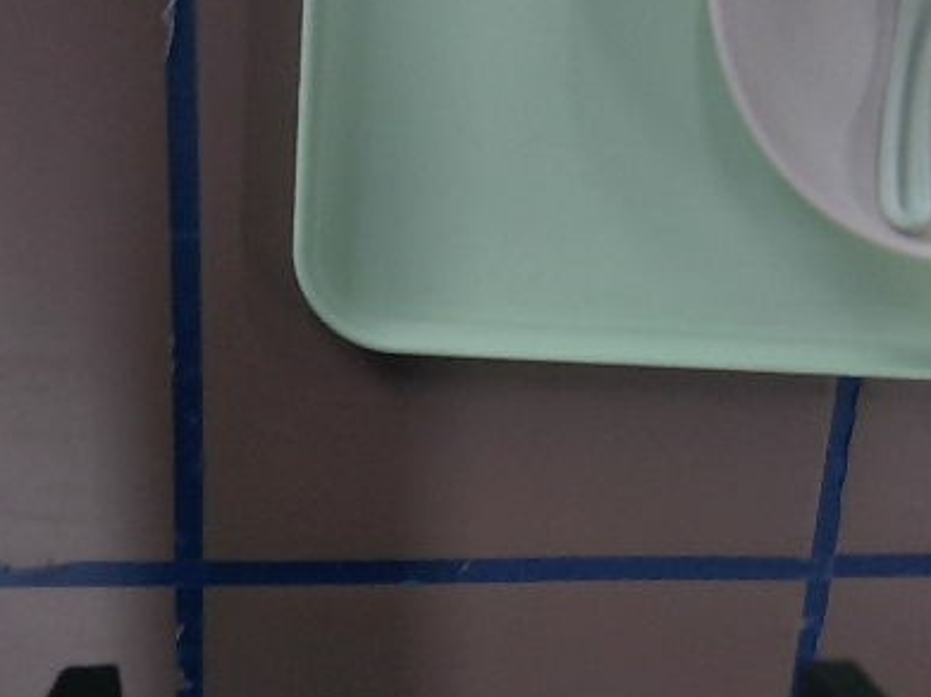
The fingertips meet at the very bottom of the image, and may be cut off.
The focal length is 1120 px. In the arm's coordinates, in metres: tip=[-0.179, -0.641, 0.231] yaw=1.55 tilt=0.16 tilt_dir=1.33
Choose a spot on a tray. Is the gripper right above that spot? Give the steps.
Tray: pixel (533, 175)
Spot straight below the gripper: (318, 376)
Error right in the picture ≈ 0.073 m
Error up in the picture ≈ 0.066 m
Picture right, in the arm's axes = (cos(yaw), sin(yaw)) = (cos(1.55), sin(1.55)) = (0.021, 1.000)
Picture up, in the arm's axes = (-sin(yaw), cos(yaw)) = (-1.000, 0.021)
Move = error right × picture right + error up × picture up = 0.073 × (0.021, 1.000) + 0.066 × (-1.000, 0.021) = (-0.064, 0.074) m
Target = tip + move = (-0.179, -0.641) + (-0.064, 0.074) = (-0.243, -0.567) m
Distance to move = √((-0.064)² + 0.074²) = 0.098 m
Lined up (within 0.02 m)? 0.098 ≥ 0.02, so no
